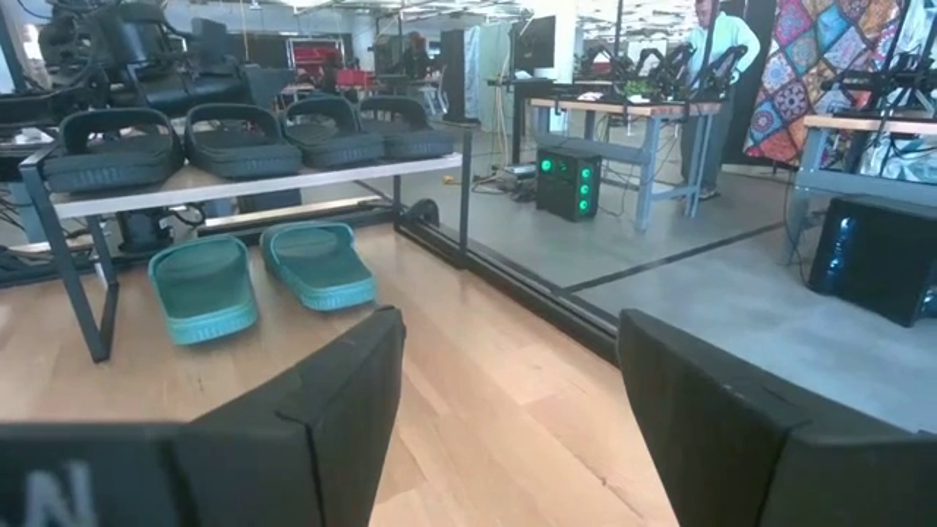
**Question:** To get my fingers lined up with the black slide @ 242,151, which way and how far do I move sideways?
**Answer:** To line the gripper up with the black slide @ 242,151, it needs to move 23.4 centimetres left.

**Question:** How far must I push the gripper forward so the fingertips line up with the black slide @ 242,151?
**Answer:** The along-axis distance from the fingertips to the black slide @ 242,151 works out to 38.1 centimetres.

